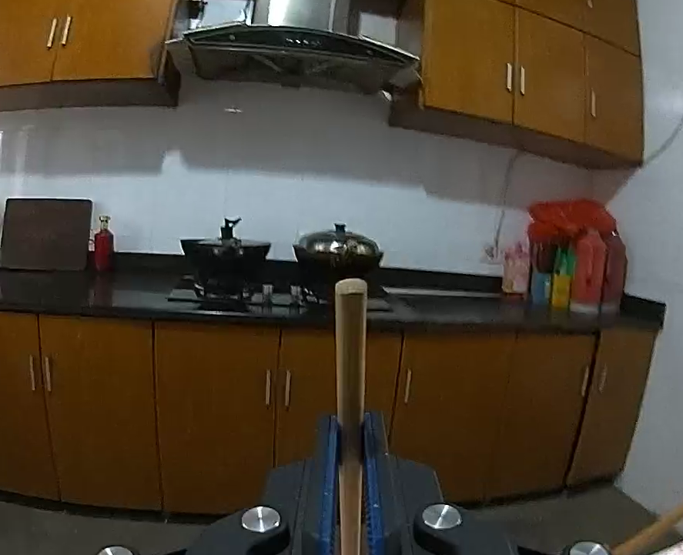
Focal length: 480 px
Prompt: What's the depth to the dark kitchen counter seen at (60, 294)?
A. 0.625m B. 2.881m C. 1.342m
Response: C.

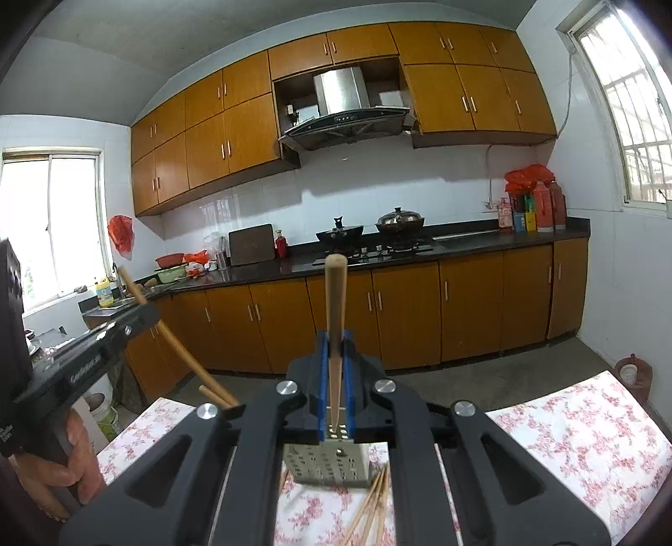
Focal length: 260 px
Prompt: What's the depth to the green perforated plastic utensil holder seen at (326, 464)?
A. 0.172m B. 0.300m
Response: B.

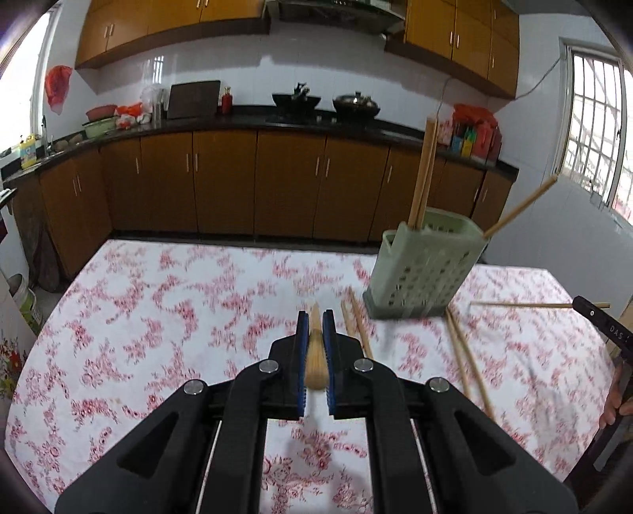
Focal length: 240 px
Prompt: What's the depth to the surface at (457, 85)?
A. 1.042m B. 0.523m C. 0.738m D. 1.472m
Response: D.

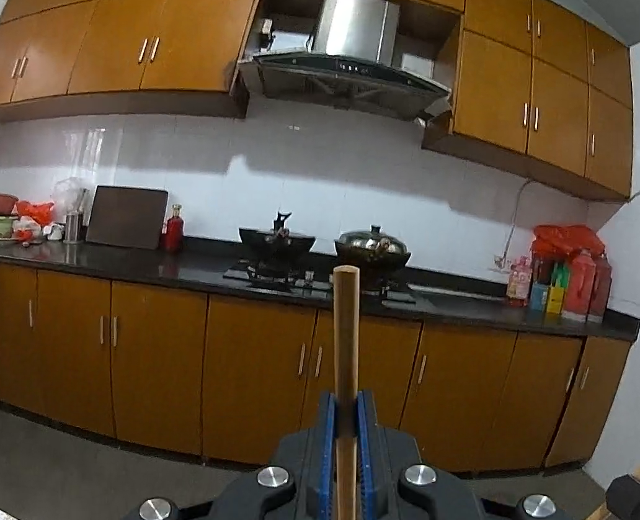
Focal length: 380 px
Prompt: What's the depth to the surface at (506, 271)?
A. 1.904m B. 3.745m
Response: A.

